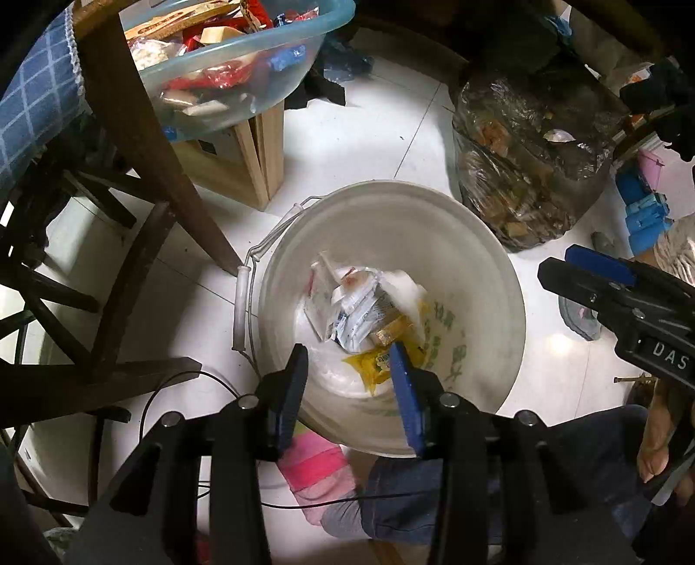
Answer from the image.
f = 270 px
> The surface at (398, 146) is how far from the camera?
58 cm
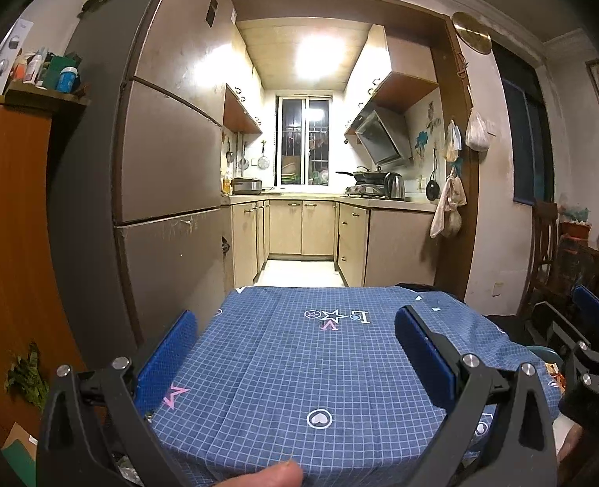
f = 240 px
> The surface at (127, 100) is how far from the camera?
35 cm
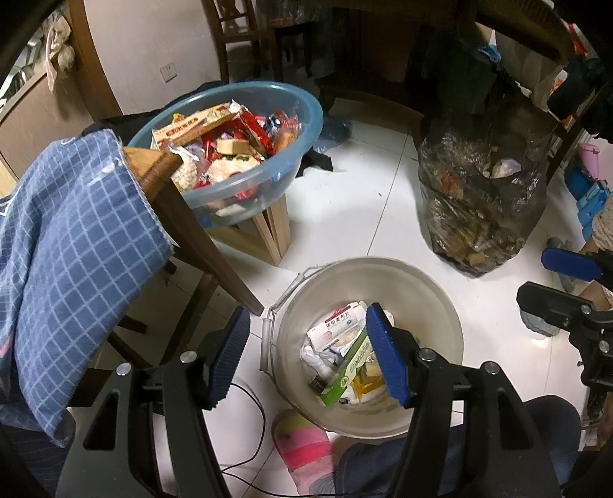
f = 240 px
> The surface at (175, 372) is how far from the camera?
6 cm
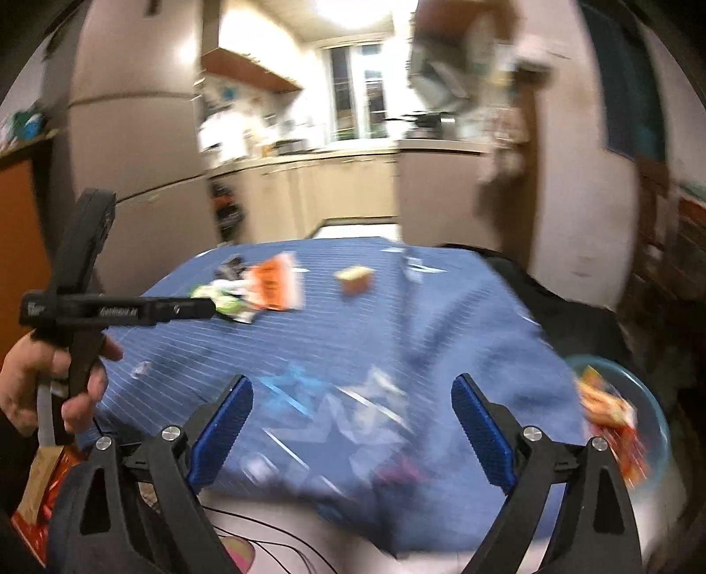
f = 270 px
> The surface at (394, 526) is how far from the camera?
17 cm
